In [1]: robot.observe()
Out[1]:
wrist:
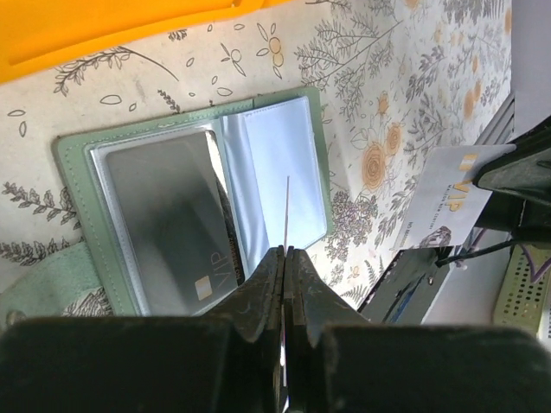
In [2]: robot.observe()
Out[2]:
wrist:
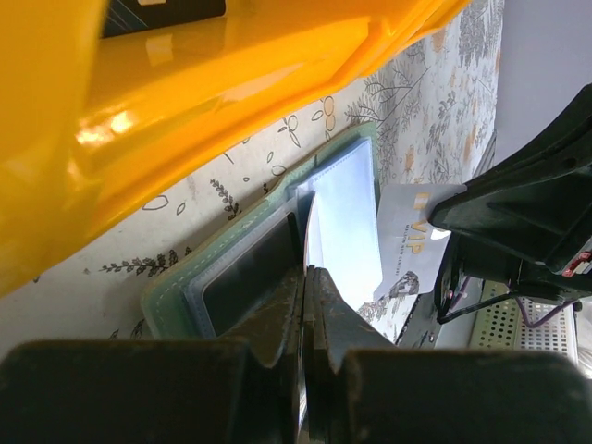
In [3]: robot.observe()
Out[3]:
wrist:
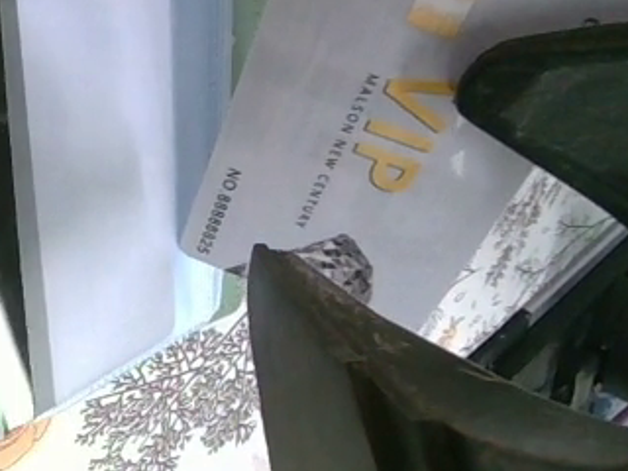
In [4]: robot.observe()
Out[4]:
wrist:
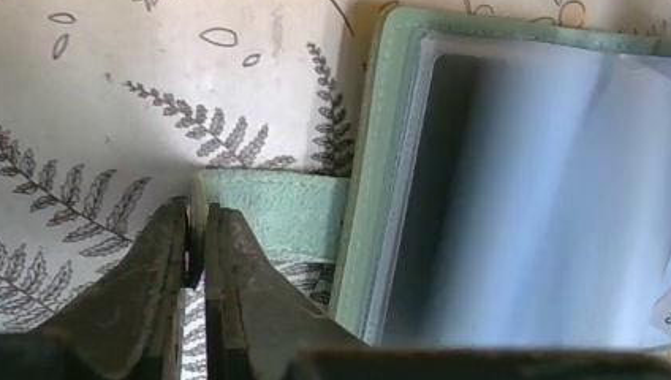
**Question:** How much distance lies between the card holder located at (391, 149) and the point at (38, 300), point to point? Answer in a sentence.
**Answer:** They're about 0.088 m apart.

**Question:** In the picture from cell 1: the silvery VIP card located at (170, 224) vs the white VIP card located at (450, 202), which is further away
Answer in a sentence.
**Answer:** The white VIP card is further away.

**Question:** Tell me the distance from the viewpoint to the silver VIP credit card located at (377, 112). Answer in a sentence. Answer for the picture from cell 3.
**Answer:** The depth is 0.155 m.

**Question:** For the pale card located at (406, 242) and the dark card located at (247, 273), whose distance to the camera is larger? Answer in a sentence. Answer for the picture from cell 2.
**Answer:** The farther one is the pale card.

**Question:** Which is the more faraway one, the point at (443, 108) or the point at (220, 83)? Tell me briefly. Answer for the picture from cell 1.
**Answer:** Probably the point at (443, 108).

